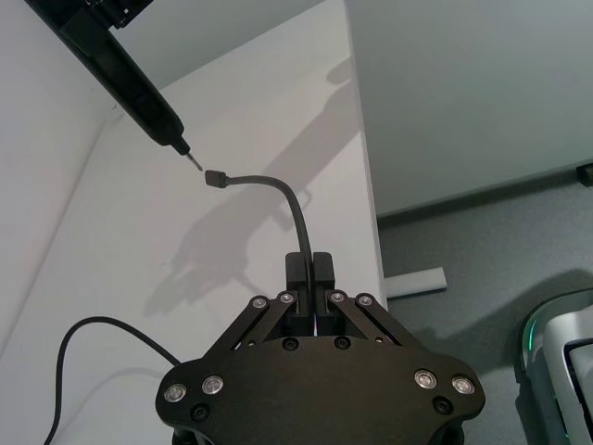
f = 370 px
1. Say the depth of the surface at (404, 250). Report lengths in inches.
50.6
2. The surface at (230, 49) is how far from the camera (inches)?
29.1
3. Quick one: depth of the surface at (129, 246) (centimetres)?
50.9
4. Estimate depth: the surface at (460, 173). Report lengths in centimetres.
114.6
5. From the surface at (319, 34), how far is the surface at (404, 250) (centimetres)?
87.7
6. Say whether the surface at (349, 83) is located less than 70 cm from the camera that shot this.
yes
